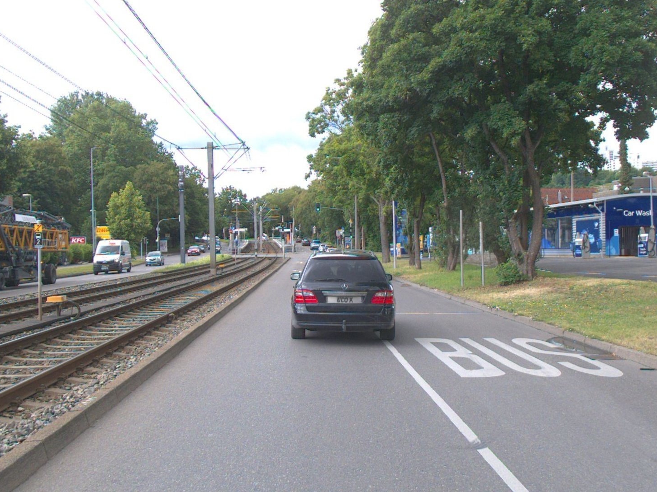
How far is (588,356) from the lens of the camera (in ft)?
35.4

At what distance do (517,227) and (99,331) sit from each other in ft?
45.6

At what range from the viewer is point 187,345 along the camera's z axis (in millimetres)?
11236

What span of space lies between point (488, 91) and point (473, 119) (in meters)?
1.29

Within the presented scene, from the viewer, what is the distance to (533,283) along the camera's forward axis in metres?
22.4

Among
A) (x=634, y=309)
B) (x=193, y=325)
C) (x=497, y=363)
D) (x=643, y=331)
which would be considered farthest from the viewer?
(x=634, y=309)

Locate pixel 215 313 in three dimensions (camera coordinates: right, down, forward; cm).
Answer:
(-248, 141, 1604)

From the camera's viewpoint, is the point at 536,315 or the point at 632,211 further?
the point at 632,211

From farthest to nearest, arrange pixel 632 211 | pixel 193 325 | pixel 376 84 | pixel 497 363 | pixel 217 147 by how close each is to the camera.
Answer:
pixel 632 211, pixel 217 147, pixel 376 84, pixel 193 325, pixel 497 363

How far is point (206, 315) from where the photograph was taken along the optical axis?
1596cm

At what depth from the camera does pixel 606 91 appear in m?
22.3

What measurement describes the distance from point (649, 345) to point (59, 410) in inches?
324

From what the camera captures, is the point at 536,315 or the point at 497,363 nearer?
the point at 497,363

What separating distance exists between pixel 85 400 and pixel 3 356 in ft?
12.9

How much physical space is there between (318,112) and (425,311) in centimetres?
3692

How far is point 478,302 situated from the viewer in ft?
65.9

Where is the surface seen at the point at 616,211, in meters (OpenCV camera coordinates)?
(20.96, -2.41, 53.41)

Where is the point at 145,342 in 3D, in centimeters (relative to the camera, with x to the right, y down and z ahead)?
(-290, 147, 1157)

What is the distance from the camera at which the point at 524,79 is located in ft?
71.8

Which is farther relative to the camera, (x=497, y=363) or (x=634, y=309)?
(x=634, y=309)

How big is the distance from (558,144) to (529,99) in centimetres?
274

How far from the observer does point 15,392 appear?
8029mm

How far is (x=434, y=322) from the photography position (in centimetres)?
1559
